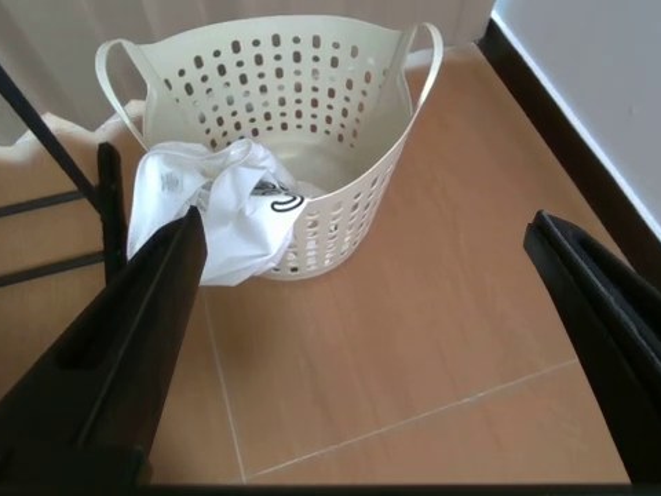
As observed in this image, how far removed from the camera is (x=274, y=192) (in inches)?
21.93

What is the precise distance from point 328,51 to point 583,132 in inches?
22.99

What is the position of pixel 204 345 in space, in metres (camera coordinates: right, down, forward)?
(-0.226, 0.173, 0.806)

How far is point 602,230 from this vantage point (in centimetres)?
92.7

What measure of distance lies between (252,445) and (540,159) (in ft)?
2.832

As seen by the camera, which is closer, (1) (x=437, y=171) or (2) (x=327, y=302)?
(2) (x=327, y=302)

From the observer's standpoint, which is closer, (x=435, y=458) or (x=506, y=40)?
(x=435, y=458)

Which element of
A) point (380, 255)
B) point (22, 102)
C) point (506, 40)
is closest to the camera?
point (22, 102)

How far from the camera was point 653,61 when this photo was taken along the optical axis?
768 millimetres

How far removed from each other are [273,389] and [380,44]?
1.976 ft

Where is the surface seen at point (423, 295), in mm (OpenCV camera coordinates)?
(178, 90, 862)

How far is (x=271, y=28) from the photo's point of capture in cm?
76.1

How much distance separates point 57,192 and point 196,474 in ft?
2.166

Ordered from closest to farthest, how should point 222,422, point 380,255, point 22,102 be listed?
point 22,102, point 222,422, point 380,255

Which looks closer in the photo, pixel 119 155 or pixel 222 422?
pixel 222 422

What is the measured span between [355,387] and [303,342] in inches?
4.81

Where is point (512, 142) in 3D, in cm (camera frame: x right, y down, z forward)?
(43.1, -25.0, 105.8)

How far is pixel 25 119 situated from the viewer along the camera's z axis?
64.2cm

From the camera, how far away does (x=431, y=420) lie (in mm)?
750

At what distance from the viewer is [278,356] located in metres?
0.800

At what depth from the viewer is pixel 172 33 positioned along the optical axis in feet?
2.934

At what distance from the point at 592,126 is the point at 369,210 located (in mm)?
571

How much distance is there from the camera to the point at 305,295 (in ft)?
2.813
